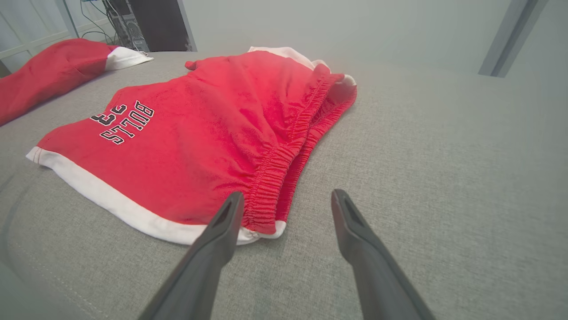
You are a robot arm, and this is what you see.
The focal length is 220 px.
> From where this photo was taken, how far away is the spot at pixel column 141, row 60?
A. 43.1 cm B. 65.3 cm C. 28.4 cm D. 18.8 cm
A
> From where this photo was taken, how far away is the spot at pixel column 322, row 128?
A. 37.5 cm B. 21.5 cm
B
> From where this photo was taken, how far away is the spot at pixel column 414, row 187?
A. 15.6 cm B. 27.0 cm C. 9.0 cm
A
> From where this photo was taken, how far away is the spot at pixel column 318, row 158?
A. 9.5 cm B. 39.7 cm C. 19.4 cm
C
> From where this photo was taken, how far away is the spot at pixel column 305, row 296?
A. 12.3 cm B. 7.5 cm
A
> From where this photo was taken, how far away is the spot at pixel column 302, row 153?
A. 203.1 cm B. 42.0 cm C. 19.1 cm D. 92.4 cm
C
